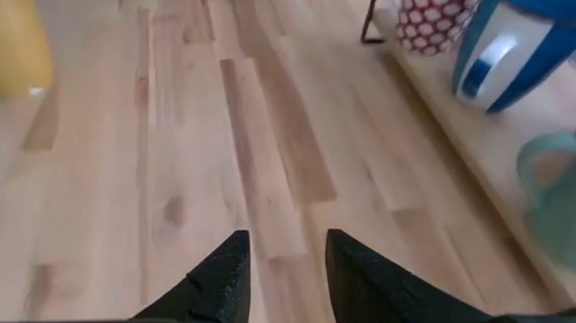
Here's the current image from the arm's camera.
(1) If the image were flipped top to bottom before planning, on which side, left or right, would the blue mug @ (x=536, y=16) appear?
a: left
b: right
Solution: b
(2) Facing the lens head-on, would the blue mug be off to your right or left?
a: left
b: right
Solution: a
